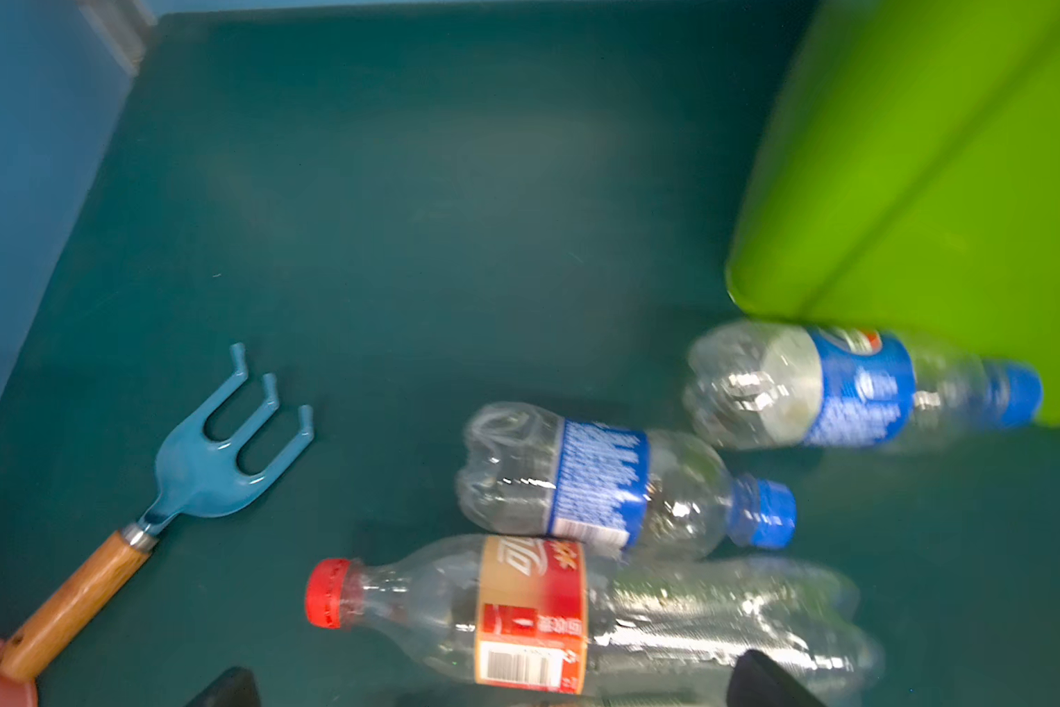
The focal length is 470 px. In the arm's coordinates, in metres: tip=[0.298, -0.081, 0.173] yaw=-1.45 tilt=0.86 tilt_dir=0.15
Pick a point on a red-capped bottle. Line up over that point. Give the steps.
Red-capped bottle: pixel (532, 615)
Going straight down, the gripper lands at: (493, 646)
Offset right in the picture ≈ 0.015 m
Offset up in the picture ≈ 0.010 m
Picture right, in the arm's axes = (cos(yaw), sin(yaw)) = (cos(-1.45), sin(-1.45)) = (0.121, -0.993)
Picture up, in the arm's axes = (-sin(yaw), cos(yaw)) = (0.993, 0.121)
Move = offset right * picture right + offset up * picture up = 0.015 * (0.121, -0.993) + 0.010 * (0.993, 0.121) = (0.012, -0.014) m
Target = tip + move = (0.298, -0.081) + (0.012, -0.014) = (0.310, -0.095) m
Distance to move = sqrt(0.012^2 + (-0.014)^2) = 0.018 m
Lined up before the move (within 0.02 m)? 0.018 < 0.02, so yes
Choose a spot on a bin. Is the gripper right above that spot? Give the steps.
Bin: pixel (940, 178)
Going straight down, the gripper lands at: (493, 646)
Offset right in the picture ≈ 0.168 m
Offset up in the picture ≈ 0.149 m
Picture right, in the arm's axes = (cos(yaw), sin(yaw)) = (cos(-1.45), sin(-1.45)) = (0.121, -0.993)
Picture up, in the arm's axes = (-sin(yaw), cos(yaw)) = (0.993, 0.121)
Move = offset right * picture right + offset up * picture up = 0.168 * (0.121, -0.993) + 0.149 * (0.993, 0.121) = (0.168, -0.149) m
Target = tip + move = (0.298, -0.081) + (0.168, -0.149) = (0.466, -0.230) m
Distance to move = sqrt(0.168^2 + (-0.149)^2) = 0.225 m
Lined up (within 0.02 m)? 0.225 >= 0.02, so no
